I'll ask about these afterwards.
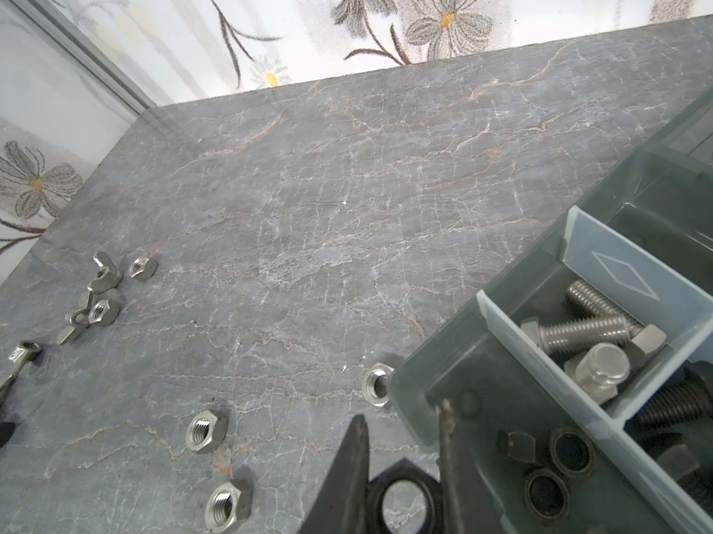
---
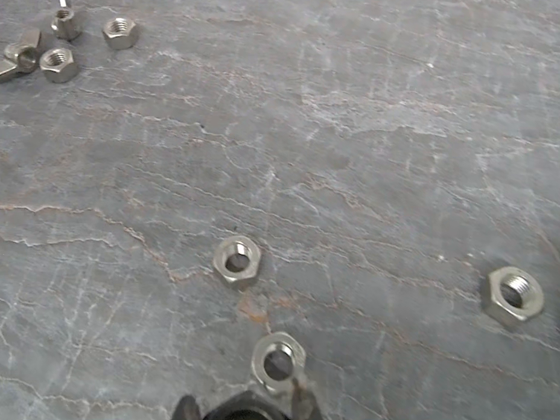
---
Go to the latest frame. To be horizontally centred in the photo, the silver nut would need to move left.
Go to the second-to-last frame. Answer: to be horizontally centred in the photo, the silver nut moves right.
